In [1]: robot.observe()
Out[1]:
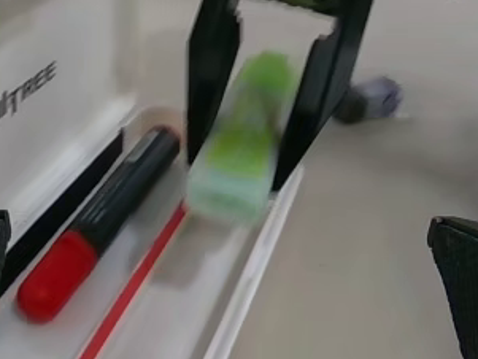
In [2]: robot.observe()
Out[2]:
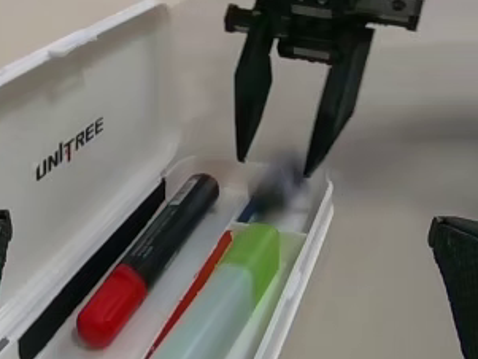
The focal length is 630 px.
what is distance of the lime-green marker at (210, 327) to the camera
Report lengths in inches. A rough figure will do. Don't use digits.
Nine inches.
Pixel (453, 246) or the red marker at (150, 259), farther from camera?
The red marker at (150, 259).
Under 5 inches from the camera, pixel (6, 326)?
No.
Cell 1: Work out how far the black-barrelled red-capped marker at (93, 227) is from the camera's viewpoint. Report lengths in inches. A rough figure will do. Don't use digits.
Nine inches.
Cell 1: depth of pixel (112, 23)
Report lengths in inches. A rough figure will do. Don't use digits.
Eleven inches.
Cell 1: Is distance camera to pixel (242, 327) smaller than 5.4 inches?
No.
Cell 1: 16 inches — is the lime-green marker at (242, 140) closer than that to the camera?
Yes.
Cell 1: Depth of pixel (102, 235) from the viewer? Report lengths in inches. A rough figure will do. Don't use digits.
Nine inches.
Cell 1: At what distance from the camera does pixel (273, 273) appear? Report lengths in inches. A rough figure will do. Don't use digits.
Ten inches.
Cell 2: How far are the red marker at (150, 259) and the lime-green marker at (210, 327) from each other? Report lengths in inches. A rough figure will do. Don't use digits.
Two inches.
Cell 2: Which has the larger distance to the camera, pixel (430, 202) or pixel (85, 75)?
Pixel (430, 202).
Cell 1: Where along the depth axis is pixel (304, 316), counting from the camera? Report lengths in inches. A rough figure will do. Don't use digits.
Nine inches.
